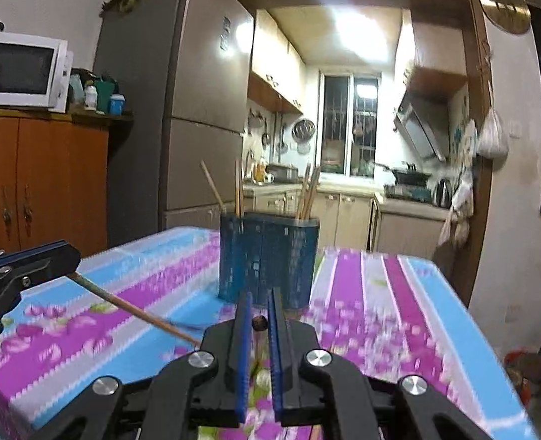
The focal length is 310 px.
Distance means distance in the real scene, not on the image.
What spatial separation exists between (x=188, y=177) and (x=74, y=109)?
0.528 m

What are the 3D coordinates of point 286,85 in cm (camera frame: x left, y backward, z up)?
(-16.2, -282.2, 131.6)

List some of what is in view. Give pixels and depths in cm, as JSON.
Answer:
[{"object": "desk", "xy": [409, 346], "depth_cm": 35.9}, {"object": "wooden cabinet", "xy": [3, 180], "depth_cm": 65.4}]

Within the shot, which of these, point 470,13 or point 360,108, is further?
point 360,108

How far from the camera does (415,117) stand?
2.275 m

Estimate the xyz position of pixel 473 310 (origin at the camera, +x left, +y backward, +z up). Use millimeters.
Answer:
(-1114, -1359, -484)

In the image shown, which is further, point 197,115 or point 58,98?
point 197,115

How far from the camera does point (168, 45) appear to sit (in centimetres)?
101.7

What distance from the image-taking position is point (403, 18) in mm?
1867

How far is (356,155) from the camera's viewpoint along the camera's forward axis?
3.687 meters

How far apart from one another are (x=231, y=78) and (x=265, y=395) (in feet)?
4.530

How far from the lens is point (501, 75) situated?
1.154m

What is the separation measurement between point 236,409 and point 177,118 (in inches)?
44.68

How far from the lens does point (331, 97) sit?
11.911 feet

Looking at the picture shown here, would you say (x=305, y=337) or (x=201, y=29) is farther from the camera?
(x=201, y=29)

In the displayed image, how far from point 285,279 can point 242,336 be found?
35.5cm

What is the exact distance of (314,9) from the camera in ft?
6.994

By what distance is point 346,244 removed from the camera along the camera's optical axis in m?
3.290
